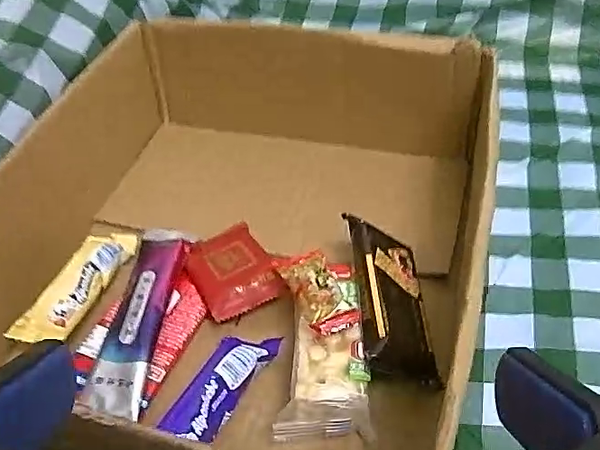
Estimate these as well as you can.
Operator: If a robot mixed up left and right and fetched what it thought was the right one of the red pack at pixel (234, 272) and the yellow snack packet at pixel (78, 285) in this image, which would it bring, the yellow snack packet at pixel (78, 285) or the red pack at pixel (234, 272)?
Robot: the yellow snack packet
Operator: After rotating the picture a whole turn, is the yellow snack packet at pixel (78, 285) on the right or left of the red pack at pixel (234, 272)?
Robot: left
